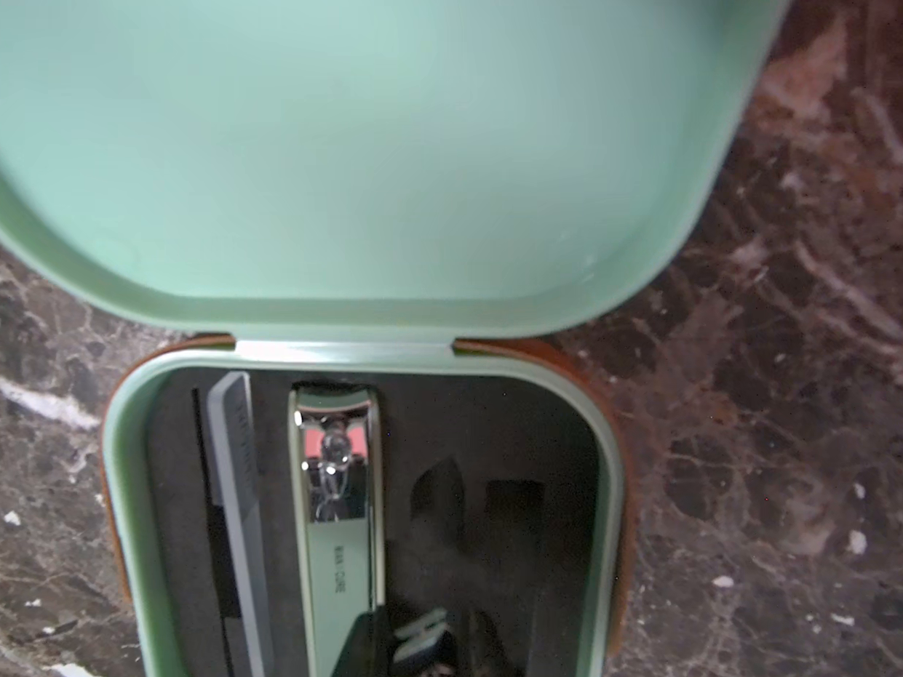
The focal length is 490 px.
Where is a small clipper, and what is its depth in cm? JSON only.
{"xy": [335, 423], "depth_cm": 9.9}
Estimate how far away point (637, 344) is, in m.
0.105
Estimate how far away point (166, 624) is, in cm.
12.0
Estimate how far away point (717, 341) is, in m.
0.103
